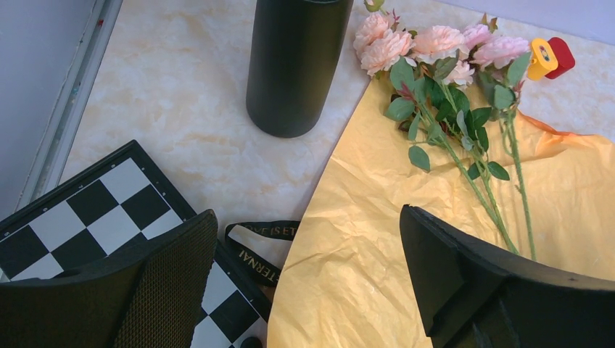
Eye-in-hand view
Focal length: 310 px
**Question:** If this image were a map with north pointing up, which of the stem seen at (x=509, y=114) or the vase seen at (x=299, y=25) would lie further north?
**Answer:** the vase

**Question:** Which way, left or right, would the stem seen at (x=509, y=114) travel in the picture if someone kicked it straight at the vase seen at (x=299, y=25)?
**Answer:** left

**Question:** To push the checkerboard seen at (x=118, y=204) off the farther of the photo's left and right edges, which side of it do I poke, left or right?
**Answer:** left

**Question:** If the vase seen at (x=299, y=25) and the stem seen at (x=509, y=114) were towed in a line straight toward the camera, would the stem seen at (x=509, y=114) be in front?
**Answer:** no

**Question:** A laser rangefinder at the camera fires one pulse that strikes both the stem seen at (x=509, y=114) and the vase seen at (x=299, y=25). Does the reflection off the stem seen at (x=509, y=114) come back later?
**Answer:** yes

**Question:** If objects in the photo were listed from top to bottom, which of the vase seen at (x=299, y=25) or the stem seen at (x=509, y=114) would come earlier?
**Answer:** the vase

